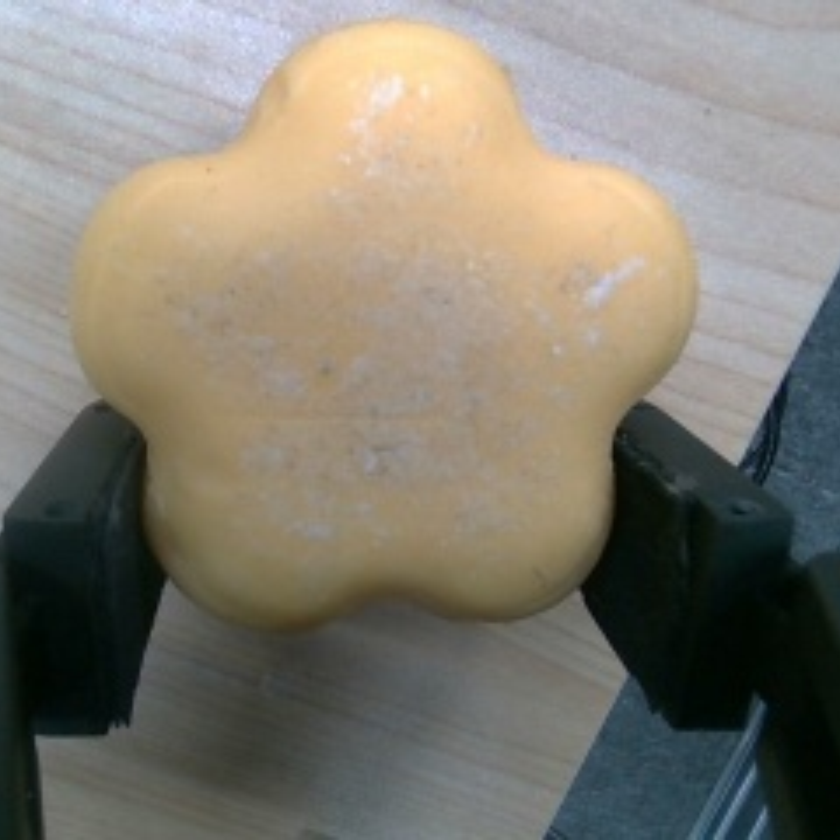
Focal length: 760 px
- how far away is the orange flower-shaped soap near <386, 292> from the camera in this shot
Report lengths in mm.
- The estimated depth of the orange flower-shaped soap near <386, 292> from the camera is 72 millimetres.
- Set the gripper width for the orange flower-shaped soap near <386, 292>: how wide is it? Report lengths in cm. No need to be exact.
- To fit around the orange flower-shaped soap near <386, 292>, the fingers should spread 6 centimetres.
